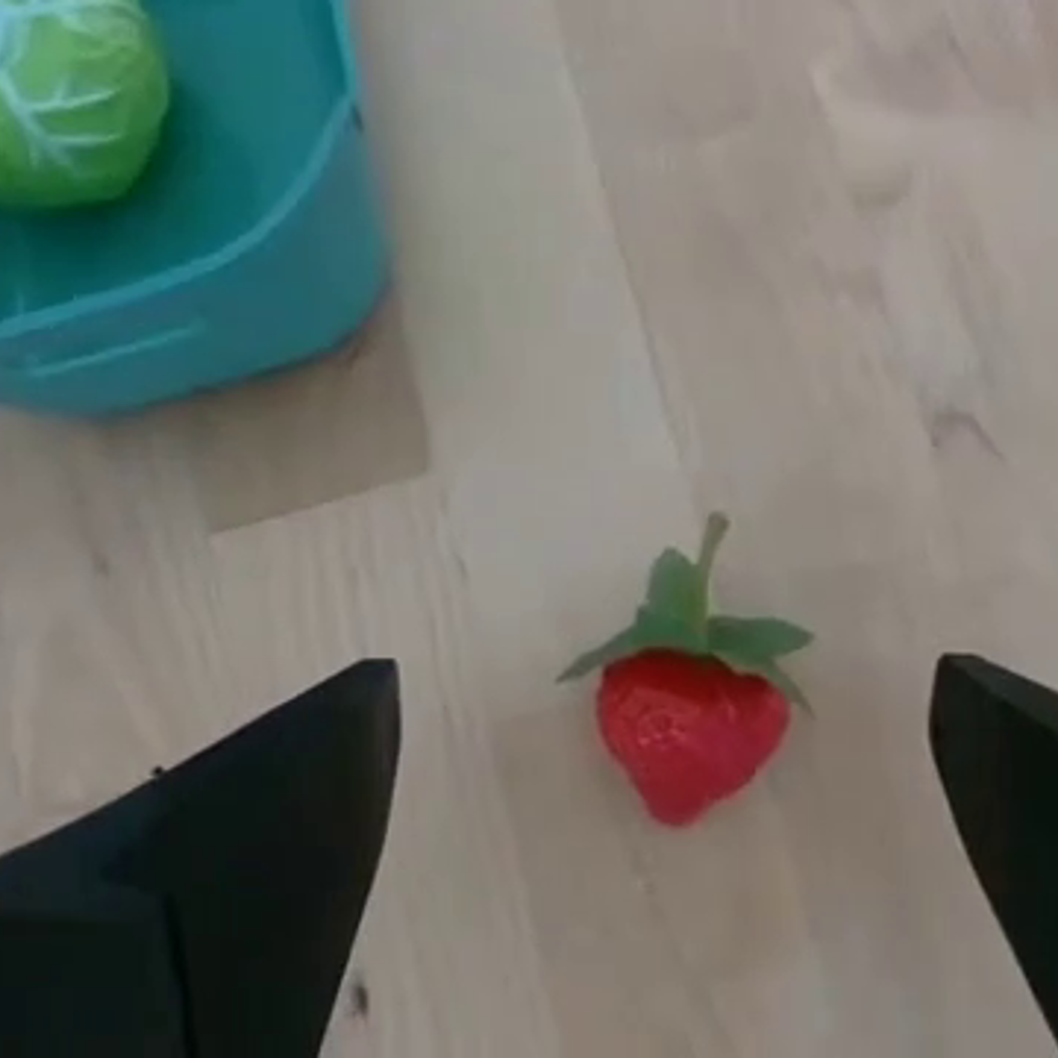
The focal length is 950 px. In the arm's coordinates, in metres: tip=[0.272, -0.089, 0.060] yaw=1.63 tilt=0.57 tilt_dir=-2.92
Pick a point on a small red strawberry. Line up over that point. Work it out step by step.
Small red strawberry: at (700, 692)
Spot straight below the gripper: (664, 699)
Error right in the image ≈ 0.006 m
Error up in the image ≈ 0.002 m
Image right, in the arm's axes = (cos(yaw), sin(yaw)) = (cos(1.63), sin(1.63)) = (-0.059, 0.998)
Image up, in the arm's axes = (-sin(yaw), cos(yaw)) = (-0.998, -0.059)
Move = error right × image right + error up × image up = 0.006 × (-0.059, 0.998) + 0.002 × (-0.998, -0.059) = (-0.002, 0.006) m
Goal = tip + move = (0.272, -0.089) + (-0.002, 0.006) = (0.270, -0.083) m
Distance to move = √((-0.002)² + 0.006²) = 0.006 m
Lined up to begin with (within 0.02 m)? 0.006 < 0.02, so yes
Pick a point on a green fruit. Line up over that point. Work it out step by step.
Green fruit: at (22, 83)
Spot straight below the gripper: (664, 699)
Error right in the image ≈ -0.107 m
Error up in the image ≈ 0.104 m
Image right, in the arm's axes = (cos(yaw), sin(yaw)) = (cos(1.63), sin(1.63)) = (-0.059, 0.998)
Image up, in the arm's axes = (-sin(yaw), cos(yaw)) = (-0.998, -0.059)
Move = error right × image right + error up × image up = -0.107 × (-0.059, 0.998) + 0.104 × (-0.998, -0.059) = (-0.097, -0.113) m
Goal = tip + move = (0.272, -0.089) + (-0.097, -0.113) = (0.175, -0.202) m
Distance to move = √((-0.097)² + (-0.113)²) = 0.149 m
Lined up to begin with (within 0.02 m)? 0.149 ≥ 0.02, so no
